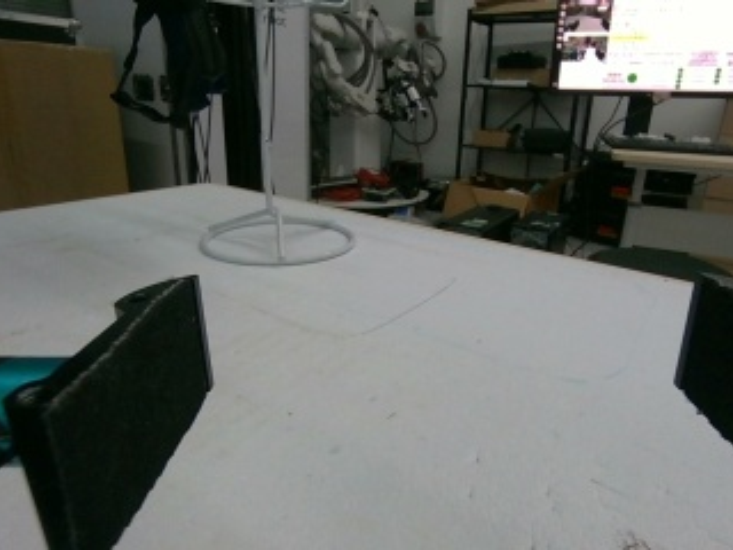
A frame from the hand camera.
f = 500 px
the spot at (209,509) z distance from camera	17 centimeters
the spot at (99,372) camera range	7 centimeters
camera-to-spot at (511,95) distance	301 centimeters
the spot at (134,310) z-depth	8 centimeters
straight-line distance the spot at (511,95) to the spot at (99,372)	329 centimeters
